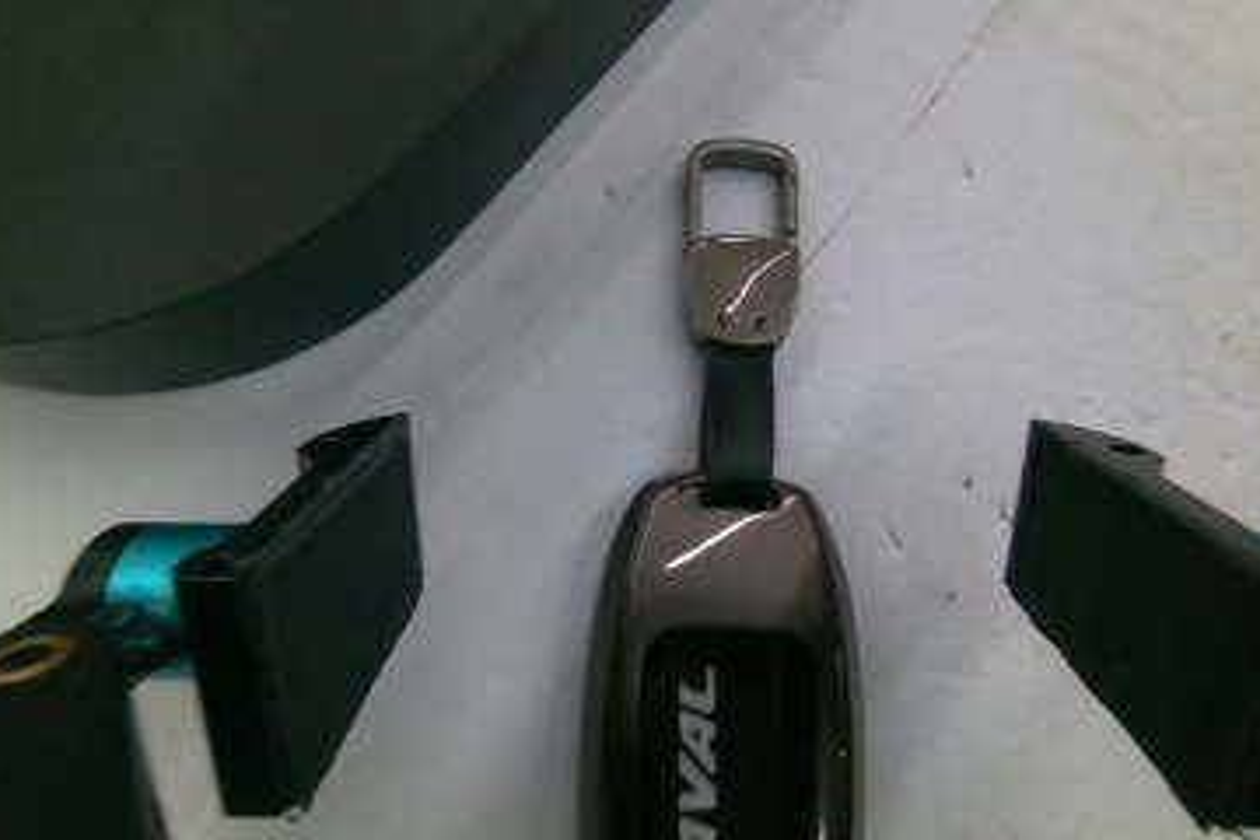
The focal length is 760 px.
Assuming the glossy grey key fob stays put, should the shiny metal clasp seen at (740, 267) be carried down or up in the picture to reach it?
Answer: down
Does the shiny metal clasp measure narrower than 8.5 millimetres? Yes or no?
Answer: No
